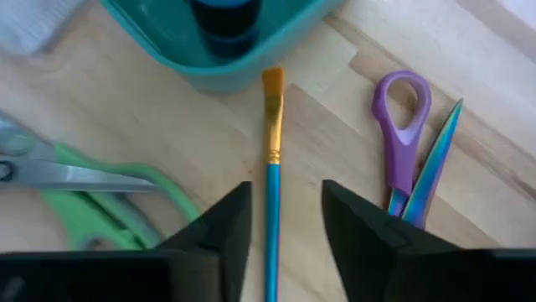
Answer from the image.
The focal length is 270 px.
For the blue-handled brush located at 272,179, what's the left/right correction for the gripper? Report lengths in millimetres. -> left by 7
Determine if the end effector, advanced 100 millimeters along its pointing direction, would still be short of the blue-handled brush located at 272,179. (yes/no) -> No
